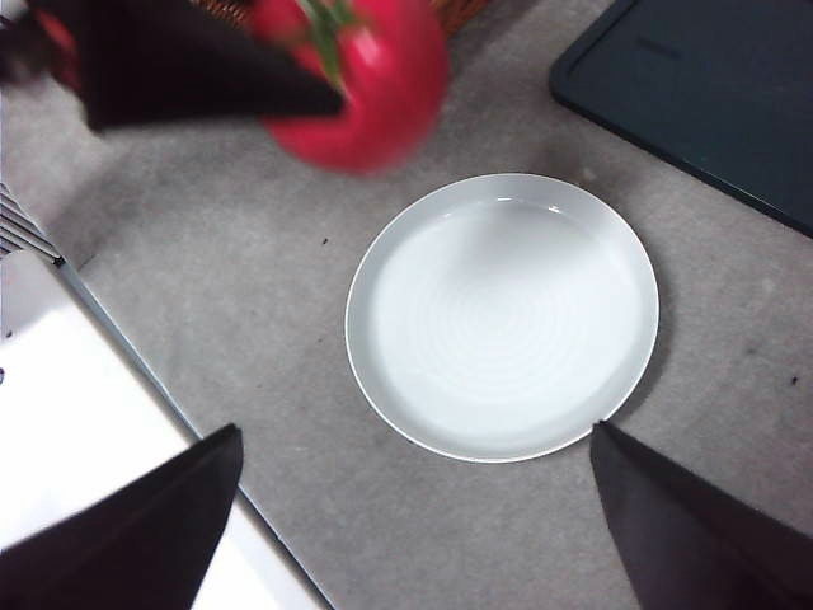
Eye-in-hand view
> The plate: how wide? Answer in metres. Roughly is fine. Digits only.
0.18
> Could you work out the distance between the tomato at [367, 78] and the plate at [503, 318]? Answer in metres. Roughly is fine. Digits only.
0.20
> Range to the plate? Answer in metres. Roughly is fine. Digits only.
0.35
